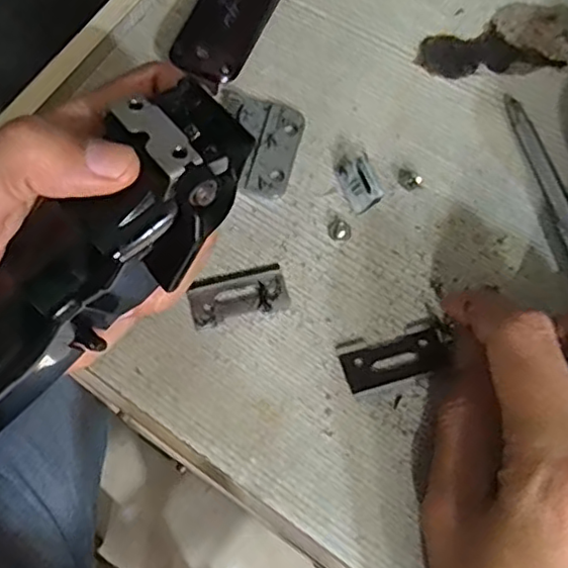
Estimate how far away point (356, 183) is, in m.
0.268
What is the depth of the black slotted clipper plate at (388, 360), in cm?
25.2
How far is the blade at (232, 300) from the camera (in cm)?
26.5
